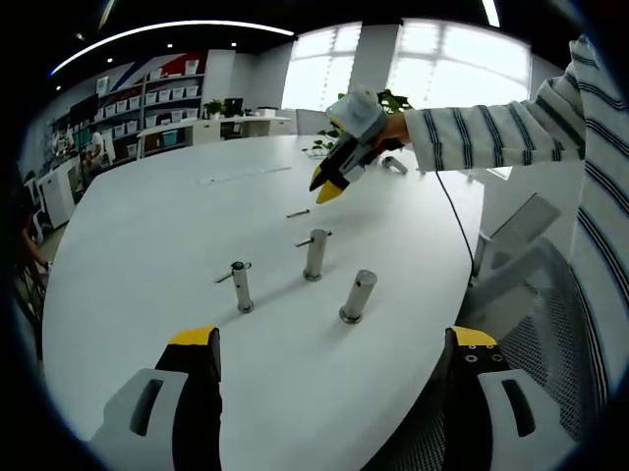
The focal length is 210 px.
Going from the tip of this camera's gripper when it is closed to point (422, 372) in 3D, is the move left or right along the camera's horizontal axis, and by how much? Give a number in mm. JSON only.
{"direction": "right", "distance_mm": 96}

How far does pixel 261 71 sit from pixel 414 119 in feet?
17.97

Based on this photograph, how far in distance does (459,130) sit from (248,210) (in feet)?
1.34

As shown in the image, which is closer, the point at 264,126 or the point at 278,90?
the point at 264,126

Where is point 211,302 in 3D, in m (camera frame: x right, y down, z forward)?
(-0.132, 0.071, 0.201)

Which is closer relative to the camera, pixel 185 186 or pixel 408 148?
pixel 185 186

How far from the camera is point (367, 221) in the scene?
1.354 feet

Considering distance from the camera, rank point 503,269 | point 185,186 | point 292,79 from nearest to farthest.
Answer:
point 503,269
point 185,186
point 292,79

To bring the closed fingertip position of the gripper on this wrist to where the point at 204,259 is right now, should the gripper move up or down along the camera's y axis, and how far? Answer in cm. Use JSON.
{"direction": "up", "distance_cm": 3.2}

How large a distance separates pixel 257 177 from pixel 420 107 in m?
2.35

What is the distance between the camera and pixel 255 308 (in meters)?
0.21

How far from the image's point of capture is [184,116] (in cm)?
321.2

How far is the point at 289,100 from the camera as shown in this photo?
343.0cm

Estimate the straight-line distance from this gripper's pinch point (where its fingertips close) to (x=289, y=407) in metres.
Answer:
0.09

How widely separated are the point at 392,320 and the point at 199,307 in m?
0.22

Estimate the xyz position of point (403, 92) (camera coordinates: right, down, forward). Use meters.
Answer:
(0.926, -1.819, 1.963)

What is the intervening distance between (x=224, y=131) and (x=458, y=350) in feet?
13.30

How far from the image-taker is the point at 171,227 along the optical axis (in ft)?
0.95

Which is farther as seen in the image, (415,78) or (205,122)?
(205,122)

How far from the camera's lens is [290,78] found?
319.9 cm

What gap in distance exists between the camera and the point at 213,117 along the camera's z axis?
7.879 ft

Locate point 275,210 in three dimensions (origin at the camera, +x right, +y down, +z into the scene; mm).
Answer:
(-101, -57, 388)

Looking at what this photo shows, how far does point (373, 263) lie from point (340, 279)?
0.221 ft

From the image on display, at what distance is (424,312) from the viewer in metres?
0.24

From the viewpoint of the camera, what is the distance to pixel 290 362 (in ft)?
0.55

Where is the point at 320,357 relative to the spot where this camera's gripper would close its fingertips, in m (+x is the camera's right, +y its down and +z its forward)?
(-0.011, 0.055, 0.062)

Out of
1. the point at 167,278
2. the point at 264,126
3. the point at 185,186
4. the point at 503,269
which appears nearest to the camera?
the point at 167,278
